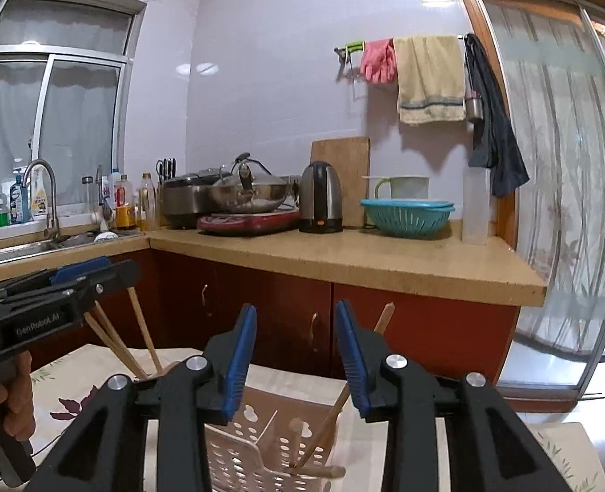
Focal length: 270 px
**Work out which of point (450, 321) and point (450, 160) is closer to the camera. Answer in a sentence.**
Looking at point (450, 321) and point (450, 160), what sits nearer the lens is point (450, 321).

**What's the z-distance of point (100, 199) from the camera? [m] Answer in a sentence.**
The distance between the camera and point (100, 199) comes out to 1.091 m.

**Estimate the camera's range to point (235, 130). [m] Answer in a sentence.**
In this image, the depth of point (235, 130) is roughly 1.344 m.

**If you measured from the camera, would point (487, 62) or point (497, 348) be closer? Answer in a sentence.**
Checking point (487, 62) against point (497, 348), the one with less depth is point (497, 348).

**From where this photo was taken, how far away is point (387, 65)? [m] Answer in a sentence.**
Relative to the camera, point (387, 65) sits at a depth of 0.790 m.

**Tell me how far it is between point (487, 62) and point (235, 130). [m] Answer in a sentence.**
The distance of point (487, 62) from point (235, 130) is about 1.241 m.

